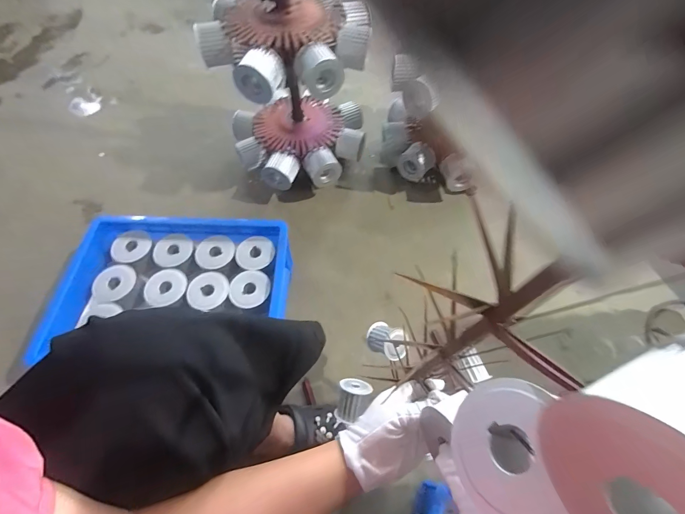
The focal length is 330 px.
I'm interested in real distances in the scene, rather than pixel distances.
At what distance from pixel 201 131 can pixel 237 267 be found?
25.25 inches

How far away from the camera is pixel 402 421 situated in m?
0.32

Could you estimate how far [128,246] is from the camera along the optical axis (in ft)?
2.19

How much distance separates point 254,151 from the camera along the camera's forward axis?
81.7 centimetres

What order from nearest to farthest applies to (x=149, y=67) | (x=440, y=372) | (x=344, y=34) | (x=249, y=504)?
(x=249, y=504) → (x=440, y=372) → (x=344, y=34) → (x=149, y=67)

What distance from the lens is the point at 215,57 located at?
2.129 feet

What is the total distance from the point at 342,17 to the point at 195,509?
30.54 inches

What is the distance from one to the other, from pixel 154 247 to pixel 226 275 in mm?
161

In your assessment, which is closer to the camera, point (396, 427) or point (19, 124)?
point (396, 427)

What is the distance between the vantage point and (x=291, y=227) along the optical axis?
0.82 metres

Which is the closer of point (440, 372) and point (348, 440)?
point (348, 440)

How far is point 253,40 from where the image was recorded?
0.62 meters

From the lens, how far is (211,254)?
666 mm

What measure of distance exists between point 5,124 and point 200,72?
0.62 metres

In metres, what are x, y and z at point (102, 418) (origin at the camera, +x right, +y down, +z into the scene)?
(-0.160, 0.107, 0.219)

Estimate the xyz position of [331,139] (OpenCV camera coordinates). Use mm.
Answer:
(-28, -293, 820)

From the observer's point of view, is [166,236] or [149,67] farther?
[149,67]

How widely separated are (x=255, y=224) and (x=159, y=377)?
0.47 meters

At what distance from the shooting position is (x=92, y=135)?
3.320 ft

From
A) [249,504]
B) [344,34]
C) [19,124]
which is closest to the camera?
[249,504]

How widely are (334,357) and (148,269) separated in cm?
41.0

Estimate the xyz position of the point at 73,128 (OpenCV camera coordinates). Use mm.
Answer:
(-873, -419, 1065)

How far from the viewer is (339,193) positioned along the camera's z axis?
0.90 metres
